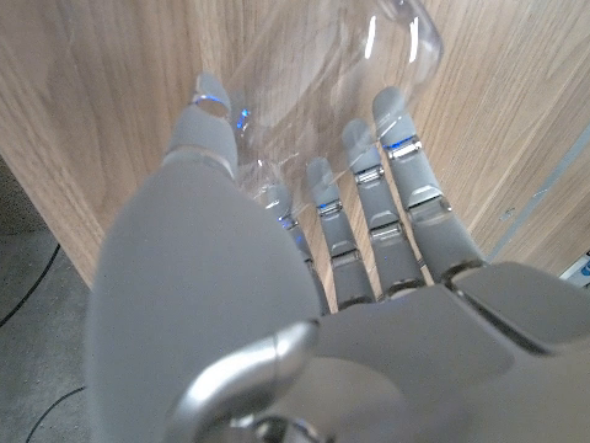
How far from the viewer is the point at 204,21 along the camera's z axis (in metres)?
0.13

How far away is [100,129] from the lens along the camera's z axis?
0.14 metres

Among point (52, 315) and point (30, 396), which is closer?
point (30, 396)

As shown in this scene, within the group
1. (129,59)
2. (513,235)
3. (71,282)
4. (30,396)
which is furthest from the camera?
(71,282)

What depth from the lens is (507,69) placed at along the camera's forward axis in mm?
208

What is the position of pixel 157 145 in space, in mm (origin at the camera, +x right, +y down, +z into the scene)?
(-81, -41, 159)

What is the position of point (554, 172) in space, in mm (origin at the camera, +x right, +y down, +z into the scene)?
(280, -47, 310)

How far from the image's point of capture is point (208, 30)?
13.5cm

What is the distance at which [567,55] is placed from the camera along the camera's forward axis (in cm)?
21.9

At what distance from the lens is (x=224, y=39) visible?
14.0 cm

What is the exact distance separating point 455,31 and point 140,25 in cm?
17.9

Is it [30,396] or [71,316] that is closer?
[30,396]

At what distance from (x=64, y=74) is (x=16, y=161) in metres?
0.05

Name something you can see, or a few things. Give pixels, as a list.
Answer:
- bottle (318, 112)

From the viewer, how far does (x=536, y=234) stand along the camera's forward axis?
0.39 metres

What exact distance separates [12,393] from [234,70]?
1002 mm

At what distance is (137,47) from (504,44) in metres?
0.23

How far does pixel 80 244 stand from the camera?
0.18 metres
